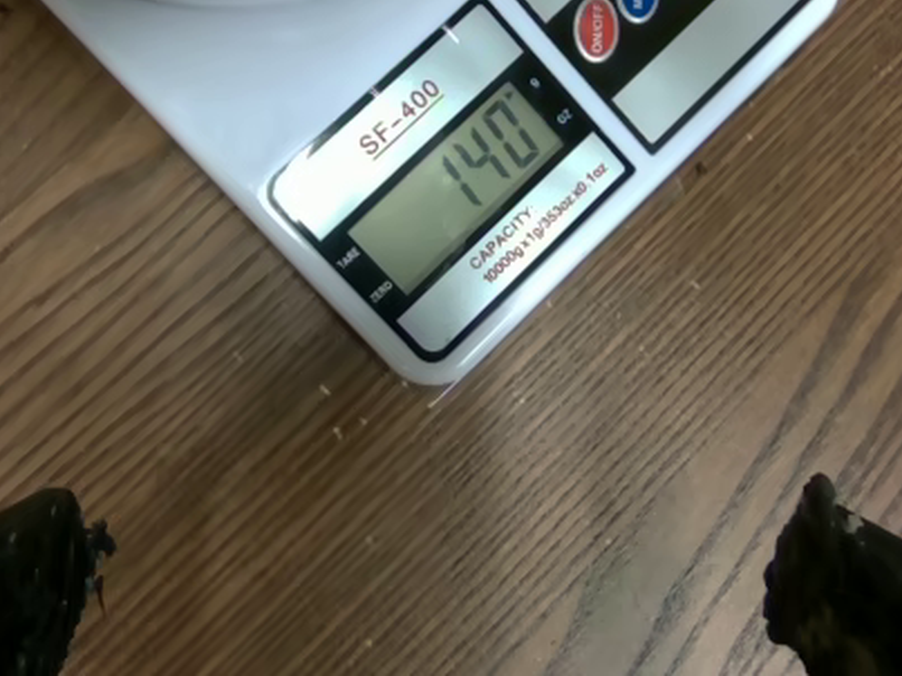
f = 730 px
[request] Do you know how wide the display is? Reply in plain English.
[reply] A grasp on the display requires a jaw opening of about 0.8 inches.
[request] How long is the display at its longest point? Reply in plain English.
[reply] Along its longest axis, the display measures 2.0 inches.
